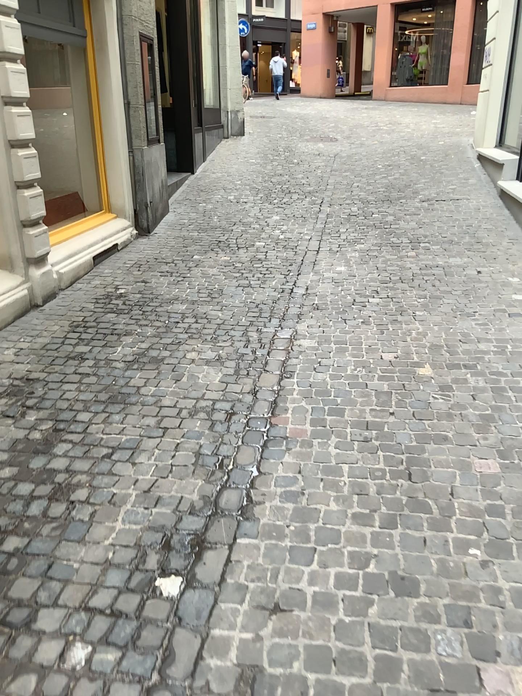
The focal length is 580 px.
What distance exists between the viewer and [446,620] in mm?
1814

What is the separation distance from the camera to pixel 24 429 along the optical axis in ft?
9.53

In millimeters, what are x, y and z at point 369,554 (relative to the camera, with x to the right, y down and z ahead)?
(394, 769, 2076)

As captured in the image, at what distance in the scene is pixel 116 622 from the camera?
72.0 inches

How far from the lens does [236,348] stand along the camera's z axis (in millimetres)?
3836

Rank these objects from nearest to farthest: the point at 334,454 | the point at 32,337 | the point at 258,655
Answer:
1. the point at 258,655
2. the point at 334,454
3. the point at 32,337

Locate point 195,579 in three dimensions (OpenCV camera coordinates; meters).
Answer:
(-0.22, 0.83, 2.00)

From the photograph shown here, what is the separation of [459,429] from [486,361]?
2.83ft

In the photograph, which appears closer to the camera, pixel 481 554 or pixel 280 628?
pixel 280 628

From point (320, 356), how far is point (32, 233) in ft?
8.00

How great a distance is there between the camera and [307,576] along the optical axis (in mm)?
1996

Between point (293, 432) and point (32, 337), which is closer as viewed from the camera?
point (293, 432)

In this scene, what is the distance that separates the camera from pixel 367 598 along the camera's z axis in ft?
6.24

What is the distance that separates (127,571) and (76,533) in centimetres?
31

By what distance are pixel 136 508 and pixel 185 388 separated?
41.0 inches

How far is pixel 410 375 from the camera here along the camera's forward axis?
342cm

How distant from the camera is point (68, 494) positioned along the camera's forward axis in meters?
2.42

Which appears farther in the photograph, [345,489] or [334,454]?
[334,454]

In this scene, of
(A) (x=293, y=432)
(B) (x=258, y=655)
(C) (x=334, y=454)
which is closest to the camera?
(B) (x=258, y=655)

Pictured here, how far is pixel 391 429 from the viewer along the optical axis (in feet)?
9.42

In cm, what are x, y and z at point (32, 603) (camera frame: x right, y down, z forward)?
(-74, 86, 190)

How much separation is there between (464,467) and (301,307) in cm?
220

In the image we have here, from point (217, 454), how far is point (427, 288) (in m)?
2.82
